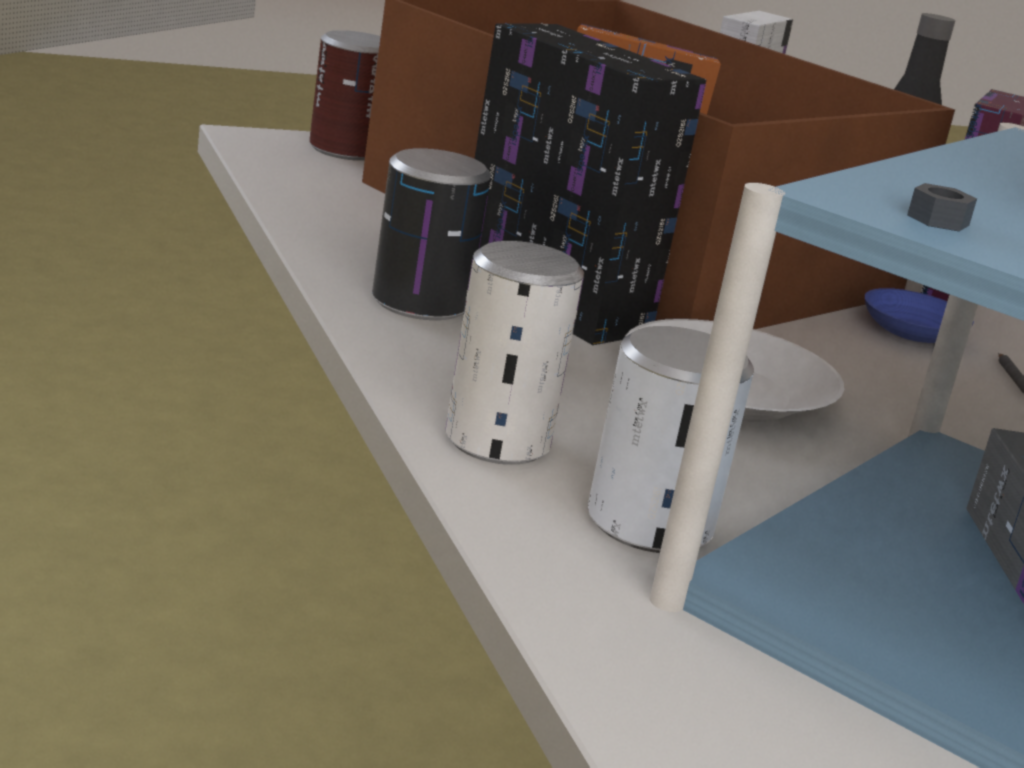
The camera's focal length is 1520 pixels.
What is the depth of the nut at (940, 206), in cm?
67.3
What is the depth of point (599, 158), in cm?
108.6
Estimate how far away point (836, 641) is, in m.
0.758
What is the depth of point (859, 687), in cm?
73.9
